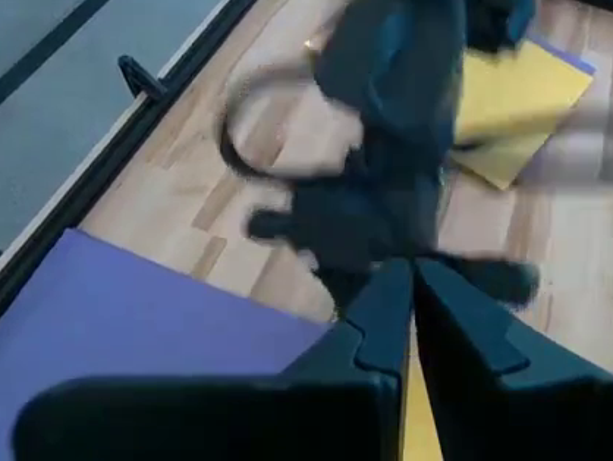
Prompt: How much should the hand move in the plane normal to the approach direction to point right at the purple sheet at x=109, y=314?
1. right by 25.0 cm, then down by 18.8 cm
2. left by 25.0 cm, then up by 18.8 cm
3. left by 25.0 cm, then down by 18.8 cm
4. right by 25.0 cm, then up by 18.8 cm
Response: 3. left by 25.0 cm, then down by 18.8 cm

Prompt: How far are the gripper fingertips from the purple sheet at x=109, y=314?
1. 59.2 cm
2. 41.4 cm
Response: 2. 41.4 cm

